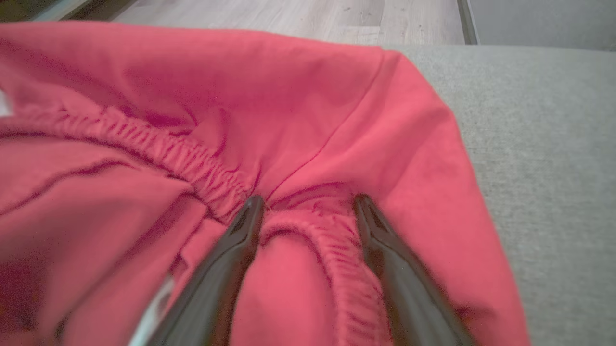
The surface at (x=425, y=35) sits 83.1cm from the camera.
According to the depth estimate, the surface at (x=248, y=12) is 114.0cm from the camera.
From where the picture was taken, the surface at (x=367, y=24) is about 92.5cm away.
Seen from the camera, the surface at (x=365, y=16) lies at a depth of 96.4cm.
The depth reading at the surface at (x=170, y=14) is 128.0cm.
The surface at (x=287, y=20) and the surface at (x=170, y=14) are 75.7cm apart.
